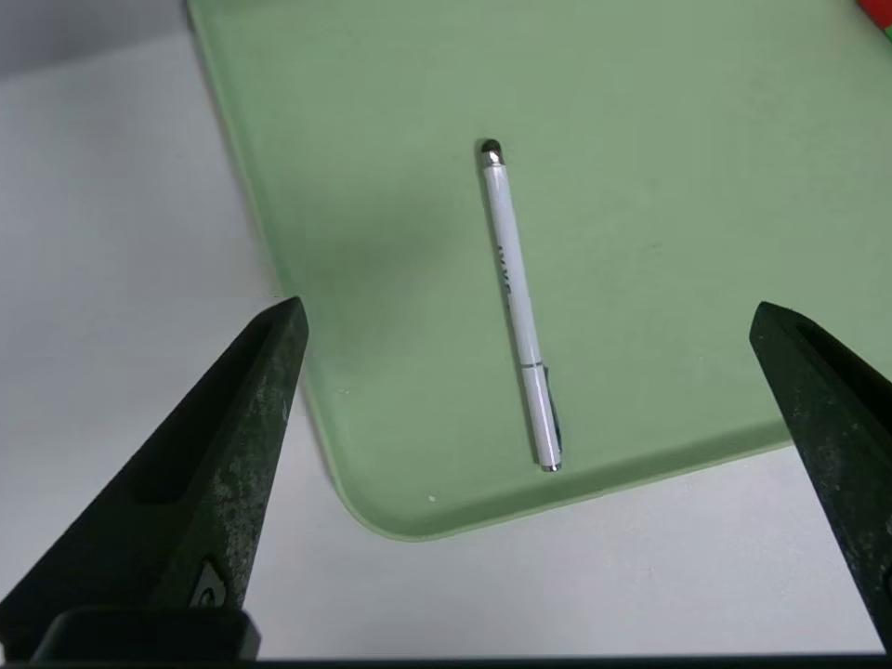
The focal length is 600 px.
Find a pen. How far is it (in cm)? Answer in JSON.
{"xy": [535, 377], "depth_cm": 25.1}
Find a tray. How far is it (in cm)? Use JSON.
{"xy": [746, 168], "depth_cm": 25.0}
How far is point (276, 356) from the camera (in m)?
0.104
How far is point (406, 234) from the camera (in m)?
0.247
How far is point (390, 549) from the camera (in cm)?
26.6
